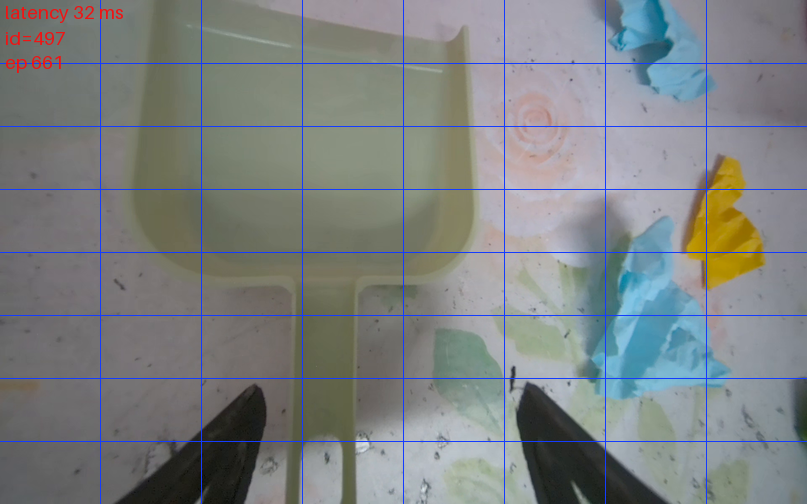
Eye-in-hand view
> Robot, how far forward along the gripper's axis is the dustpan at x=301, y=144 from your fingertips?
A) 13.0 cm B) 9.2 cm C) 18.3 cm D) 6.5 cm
D
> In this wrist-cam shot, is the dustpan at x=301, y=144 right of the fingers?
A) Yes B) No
B
